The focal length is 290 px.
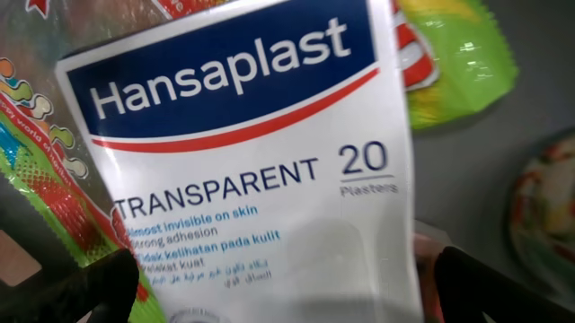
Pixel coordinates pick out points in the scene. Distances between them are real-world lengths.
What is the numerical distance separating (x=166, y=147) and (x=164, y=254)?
29mm

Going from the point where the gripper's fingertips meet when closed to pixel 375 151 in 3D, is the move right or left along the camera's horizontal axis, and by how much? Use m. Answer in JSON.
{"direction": "right", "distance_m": 0.021}

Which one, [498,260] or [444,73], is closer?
[444,73]

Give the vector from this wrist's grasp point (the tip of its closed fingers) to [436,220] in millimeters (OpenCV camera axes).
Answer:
(63, -9, 26)

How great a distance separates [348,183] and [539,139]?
9.4 cm

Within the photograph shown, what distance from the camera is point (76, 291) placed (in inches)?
2.67

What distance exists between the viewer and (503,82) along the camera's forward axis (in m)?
0.095

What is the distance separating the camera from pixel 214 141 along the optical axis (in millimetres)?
70

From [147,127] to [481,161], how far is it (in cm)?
12.0

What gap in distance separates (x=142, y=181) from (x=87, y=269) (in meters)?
0.028

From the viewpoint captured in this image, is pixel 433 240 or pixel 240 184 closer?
pixel 240 184

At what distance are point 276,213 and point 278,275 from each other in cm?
1.7

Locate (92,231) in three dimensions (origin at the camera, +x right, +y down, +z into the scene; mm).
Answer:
(-75, 27, 111)

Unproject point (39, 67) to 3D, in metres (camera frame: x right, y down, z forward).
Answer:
(-0.084, -0.032, 0.098)

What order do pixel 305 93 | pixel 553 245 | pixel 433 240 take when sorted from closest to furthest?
pixel 305 93 < pixel 553 245 < pixel 433 240

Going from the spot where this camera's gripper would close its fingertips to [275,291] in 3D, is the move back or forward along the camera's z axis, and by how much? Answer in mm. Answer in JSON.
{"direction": "back", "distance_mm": 18}

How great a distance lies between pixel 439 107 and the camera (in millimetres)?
97

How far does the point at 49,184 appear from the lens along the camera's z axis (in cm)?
10.9

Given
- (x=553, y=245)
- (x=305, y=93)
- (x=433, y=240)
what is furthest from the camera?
(x=433, y=240)

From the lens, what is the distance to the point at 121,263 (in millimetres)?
85

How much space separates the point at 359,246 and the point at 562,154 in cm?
8.3

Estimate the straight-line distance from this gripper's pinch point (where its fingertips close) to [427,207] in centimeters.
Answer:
6.6

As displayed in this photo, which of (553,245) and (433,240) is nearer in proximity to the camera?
(553,245)

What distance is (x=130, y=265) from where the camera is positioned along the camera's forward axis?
89 millimetres

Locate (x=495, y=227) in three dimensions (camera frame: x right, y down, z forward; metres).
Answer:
(0.086, 0.027, 0.120)

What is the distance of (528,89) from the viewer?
10.8 centimetres

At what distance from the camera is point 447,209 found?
0.120 m
